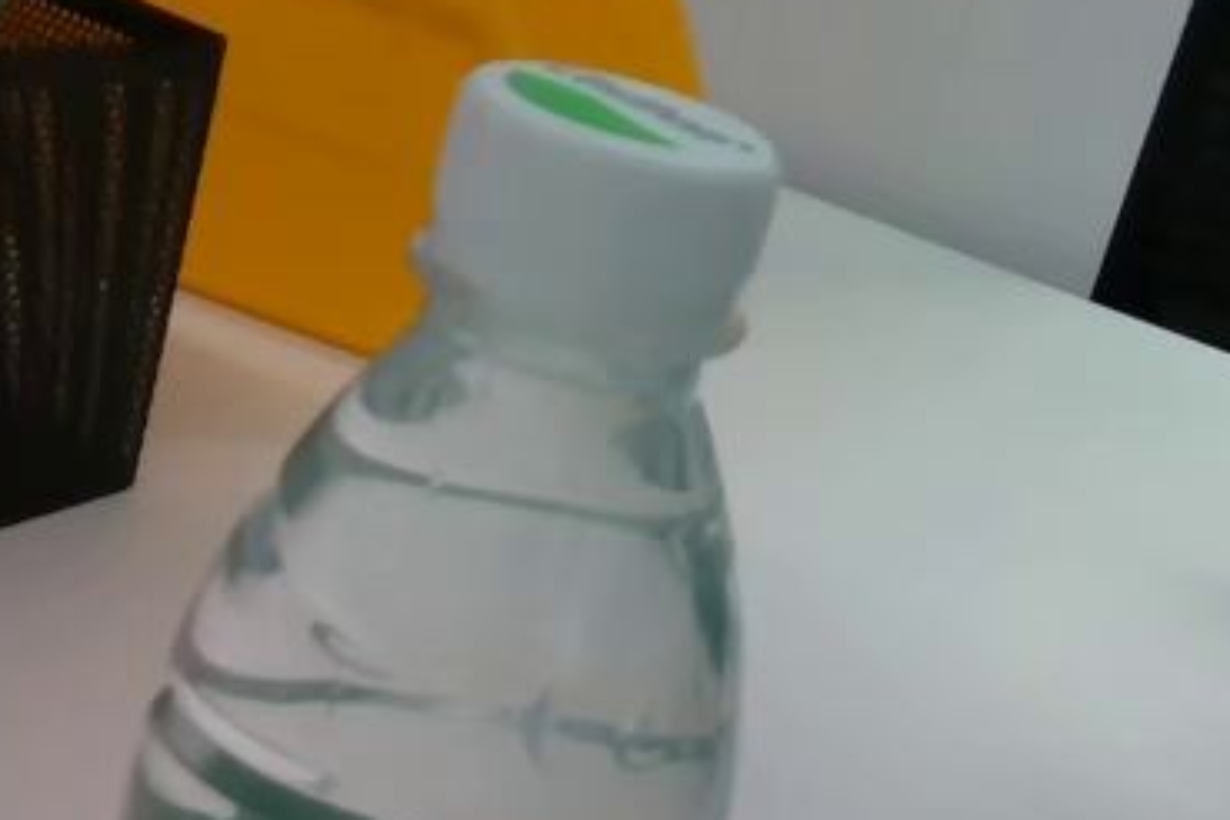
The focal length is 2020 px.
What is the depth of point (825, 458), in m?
0.61
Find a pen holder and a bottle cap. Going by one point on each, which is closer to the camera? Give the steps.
Pen holder: pixel (35, 155), depth ≈ 40.9 cm
Bottle cap: pixel (605, 205), depth ≈ 18.3 cm
Depths: 18.3 < 40.9
Closer: bottle cap
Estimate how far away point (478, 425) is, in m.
0.19
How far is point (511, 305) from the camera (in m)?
0.19
